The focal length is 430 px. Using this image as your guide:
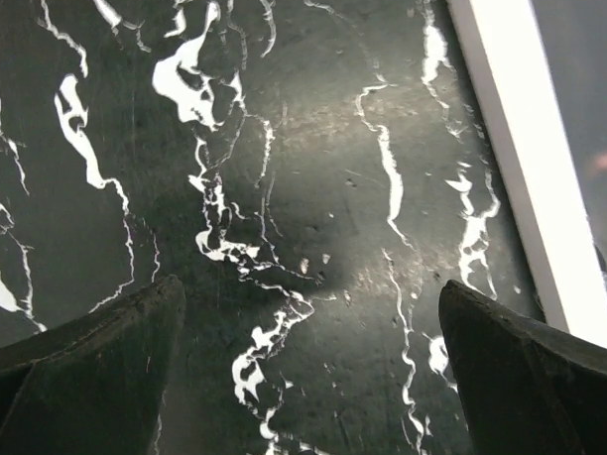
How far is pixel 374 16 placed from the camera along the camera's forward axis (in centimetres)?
21.2

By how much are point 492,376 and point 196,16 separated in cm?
19.4

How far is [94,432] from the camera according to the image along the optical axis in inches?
3.60

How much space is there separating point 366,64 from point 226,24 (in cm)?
7.0

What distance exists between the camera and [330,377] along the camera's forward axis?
23.0 cm

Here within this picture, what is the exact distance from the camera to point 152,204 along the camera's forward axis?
0.688 ft

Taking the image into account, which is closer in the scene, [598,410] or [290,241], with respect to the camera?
[598,410]

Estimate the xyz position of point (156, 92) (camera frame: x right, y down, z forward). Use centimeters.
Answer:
(-6.9, -6.3, 20.4)

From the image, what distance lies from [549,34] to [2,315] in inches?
12.05

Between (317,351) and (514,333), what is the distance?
147 millimetres

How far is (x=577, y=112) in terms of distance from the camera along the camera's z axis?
221 mm

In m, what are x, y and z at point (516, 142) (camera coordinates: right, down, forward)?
(0.110, -0.044, 0.217)

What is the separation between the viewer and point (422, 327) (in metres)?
0.233

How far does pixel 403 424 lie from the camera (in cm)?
23.8

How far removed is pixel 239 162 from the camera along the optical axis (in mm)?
212

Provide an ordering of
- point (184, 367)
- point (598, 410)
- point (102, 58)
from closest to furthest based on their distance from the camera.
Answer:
point (598, 410)
point (102, 58)
point (184, 367)

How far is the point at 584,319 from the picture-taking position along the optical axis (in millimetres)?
230

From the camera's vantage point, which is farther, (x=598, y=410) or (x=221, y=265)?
(x=221, y=265)

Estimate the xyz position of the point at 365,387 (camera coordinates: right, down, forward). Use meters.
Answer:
(0.034, 0.088, 0.233)

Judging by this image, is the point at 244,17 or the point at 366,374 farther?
the point at 366,374

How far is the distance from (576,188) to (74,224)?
258 millimetres

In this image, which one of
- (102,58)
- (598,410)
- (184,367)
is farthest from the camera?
(184,367)

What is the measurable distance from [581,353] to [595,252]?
0.187m
